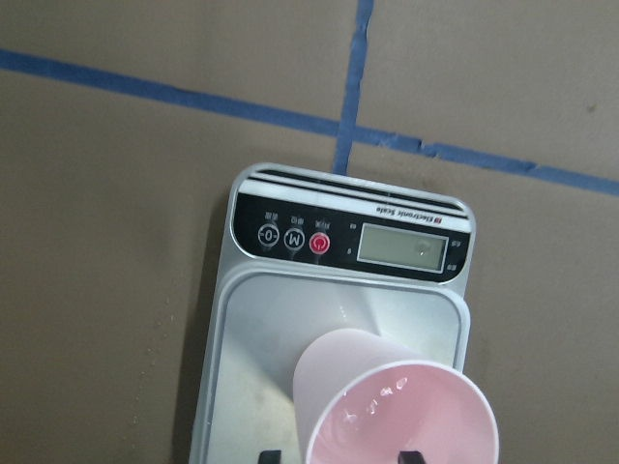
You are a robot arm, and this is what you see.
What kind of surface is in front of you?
It is a flat brown surface with strips of blue tape crossing on it.
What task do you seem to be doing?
You seem to be placing a cup on an electronic scale or picking it up from there.
Report the depth value at pixel x=336, y=217. In cm, please.
25.8
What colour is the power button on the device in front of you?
Red
Find the distance between the cup at pixel x=397, y=417 and the camera. In cm, please.
22.0
